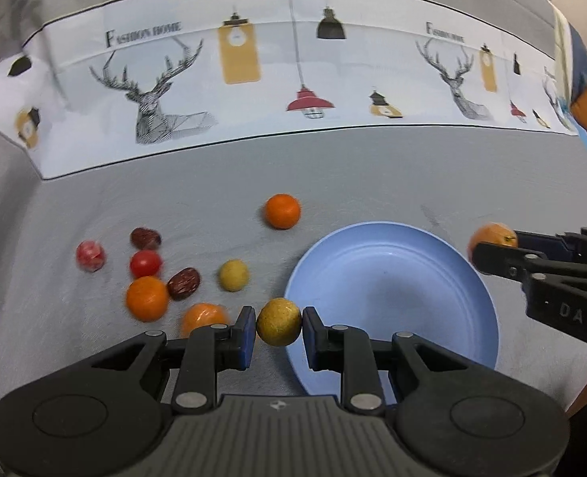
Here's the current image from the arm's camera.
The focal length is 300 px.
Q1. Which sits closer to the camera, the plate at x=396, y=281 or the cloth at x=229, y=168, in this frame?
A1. The nearer one is the plate.

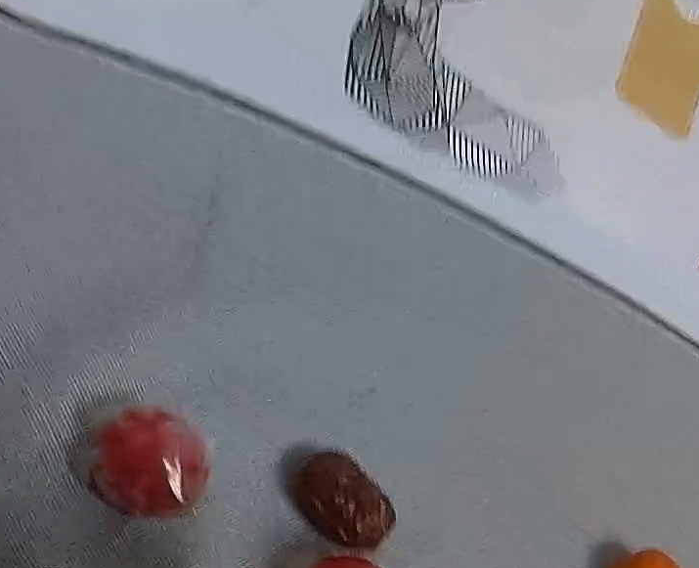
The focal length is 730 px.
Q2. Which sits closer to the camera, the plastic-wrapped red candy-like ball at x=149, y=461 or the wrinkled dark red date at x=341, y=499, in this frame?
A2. The nearer one is the plastic-wrapped red candy-like ball.

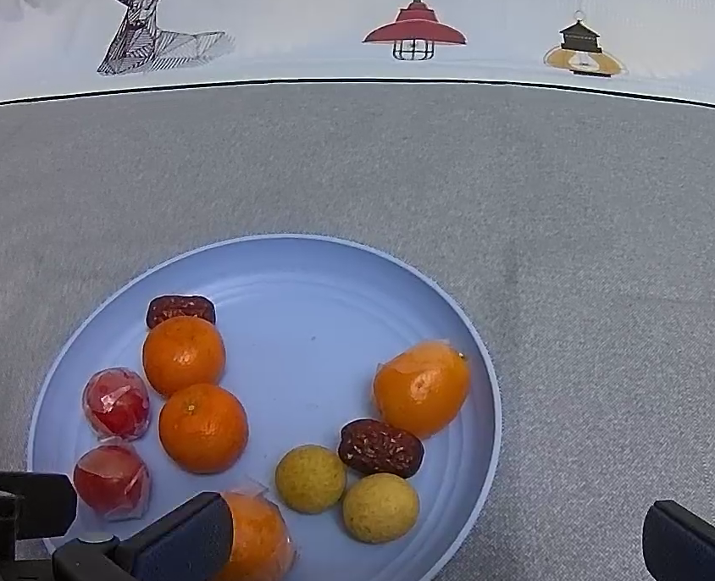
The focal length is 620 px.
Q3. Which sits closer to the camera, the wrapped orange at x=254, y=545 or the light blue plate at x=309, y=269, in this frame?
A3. The nearer one is the wrapped orange.

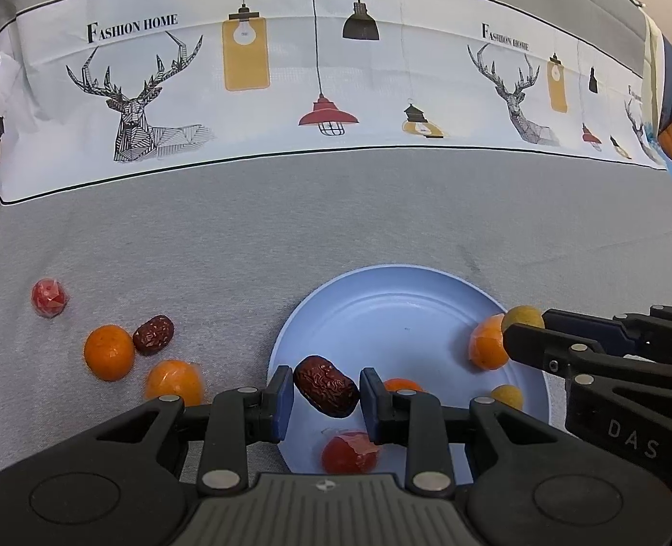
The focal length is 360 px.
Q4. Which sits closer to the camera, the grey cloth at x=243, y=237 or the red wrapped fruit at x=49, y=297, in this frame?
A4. The nearer one is the red wrapped fruit.

